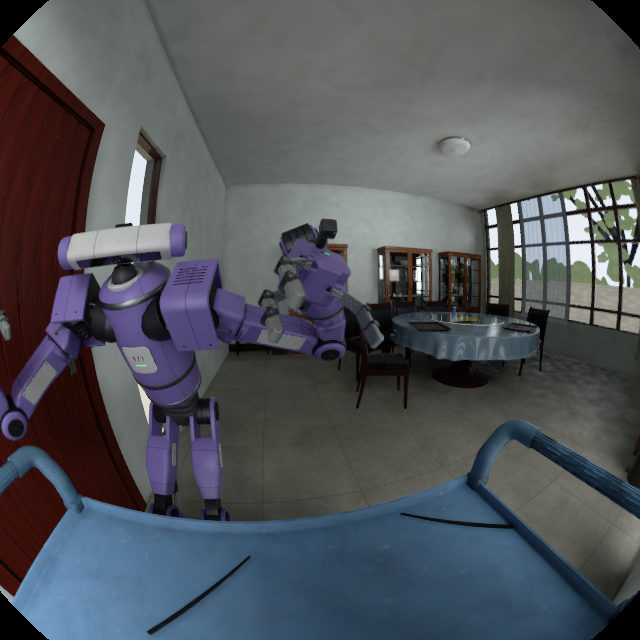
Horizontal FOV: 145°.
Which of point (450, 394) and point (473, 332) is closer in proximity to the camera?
point (473, 332)

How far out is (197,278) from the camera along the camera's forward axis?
49.8 cm

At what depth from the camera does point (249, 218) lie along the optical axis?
4313 millimetres

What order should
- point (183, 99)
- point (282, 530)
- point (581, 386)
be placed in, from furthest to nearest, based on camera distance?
point (581, 386) > point (183, 99) > point (282, 530)

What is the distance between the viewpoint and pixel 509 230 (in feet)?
14.085

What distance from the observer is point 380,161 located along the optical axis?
337.8cm

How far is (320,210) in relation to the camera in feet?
14.848

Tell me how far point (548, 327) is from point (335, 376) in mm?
4388

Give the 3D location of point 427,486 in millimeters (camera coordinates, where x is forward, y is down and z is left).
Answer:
(1256, 1052, -679)

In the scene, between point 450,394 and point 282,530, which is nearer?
point 282,530

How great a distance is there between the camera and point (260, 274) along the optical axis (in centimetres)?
450.4

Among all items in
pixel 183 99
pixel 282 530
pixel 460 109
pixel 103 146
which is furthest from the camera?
pixel 460 109

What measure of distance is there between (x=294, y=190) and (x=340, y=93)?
2.681 metres

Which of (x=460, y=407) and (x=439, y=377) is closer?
(x=460, y=407)

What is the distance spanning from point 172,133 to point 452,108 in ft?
9.222

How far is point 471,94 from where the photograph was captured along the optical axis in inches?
57.35

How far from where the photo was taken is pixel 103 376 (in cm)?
92.9

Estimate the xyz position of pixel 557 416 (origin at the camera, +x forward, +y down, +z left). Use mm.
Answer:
(1593, 963, -2371)

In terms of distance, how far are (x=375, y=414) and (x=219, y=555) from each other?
7.120 ft

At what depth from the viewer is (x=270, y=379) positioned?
3.242 meters

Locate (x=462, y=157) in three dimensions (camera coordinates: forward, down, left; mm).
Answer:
(2838, -2453, -2151)

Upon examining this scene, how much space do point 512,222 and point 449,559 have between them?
6.175 m

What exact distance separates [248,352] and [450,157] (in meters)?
4.803
